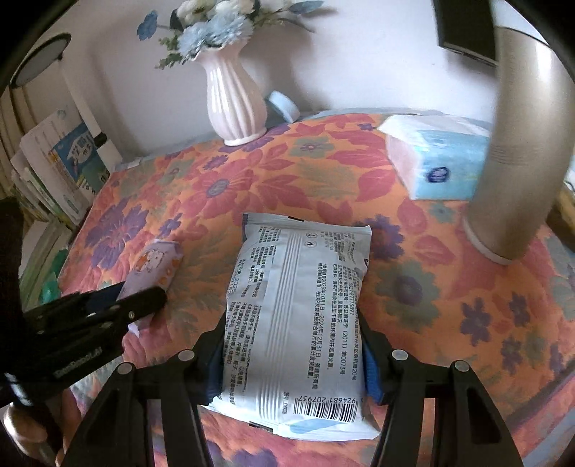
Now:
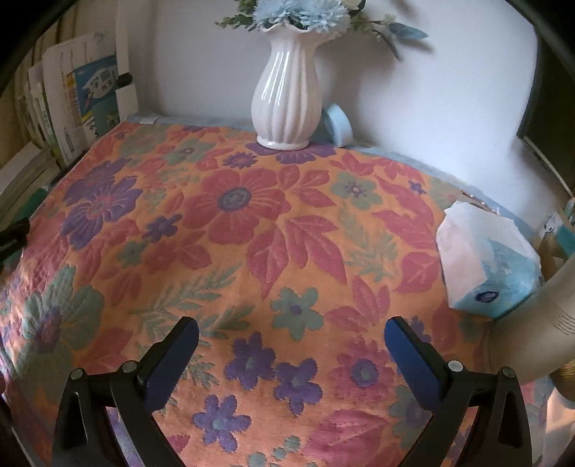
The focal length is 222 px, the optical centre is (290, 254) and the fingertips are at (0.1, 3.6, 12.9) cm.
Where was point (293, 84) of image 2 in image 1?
[232, 91]
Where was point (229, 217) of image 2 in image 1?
[216, 200]
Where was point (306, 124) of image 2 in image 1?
[256, 116]
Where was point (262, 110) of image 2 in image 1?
[218, 120]
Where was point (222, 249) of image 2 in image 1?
[214, 220]
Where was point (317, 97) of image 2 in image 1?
[256, 92]
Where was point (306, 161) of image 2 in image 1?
[266, 143]
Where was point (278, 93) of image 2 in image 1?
[224, 102]
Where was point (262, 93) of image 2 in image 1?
[213, 107]
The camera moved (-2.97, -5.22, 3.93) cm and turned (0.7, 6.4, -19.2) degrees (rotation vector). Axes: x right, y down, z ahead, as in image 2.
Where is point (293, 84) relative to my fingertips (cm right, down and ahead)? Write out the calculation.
Match in image 1: (232, 91)
Lens distortion: significant, but it mostly cancels in the depth
With the camera's turn undone = (232, 91) rotated by (-0.7, -6.4, 19.2) degrees = (264, 77)
Parallax in x = 264 - 293 = -29 px
Pixels from centre = 264 - 290 = -26 px
Depth = (focal length × move right - pixels from centre × move ahead) / parallax = (222 × (-2.97) - (-26) × 3.93) / (-29) = (-659.34 - (-102.18)) / (-29) = -557.16 / (-29) = 19.2 cm
Right of the camera ≈ 0.4 cm
Down from the camera ≈ -18.9 cm
From the fingertips = (right, down, depth) - fingertips = (0.4, -18.9, 19.2) - (0.1, 3.6, 12.9) = (0.3, -22.5, 6.3) cm
If I closed now, would that point be between the fingertips? no
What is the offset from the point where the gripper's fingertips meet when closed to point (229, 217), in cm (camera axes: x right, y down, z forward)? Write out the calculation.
Match in image 1: (216, 200)
Lens distortion: too large to triangulate
Depth ≈ 17.7 cm
Right of the camera ≈ -5.0 cm
Down from the camera ≈ -3.1 cm
From the fingertips = (right, down, depth) - fingertips = (-5.0, -3.1, 17.7) - (0.1, 3.6, 12.9) = (-5.1, -6.7, 4.8) cm
If I closed now, would that point be between the fingertips? no
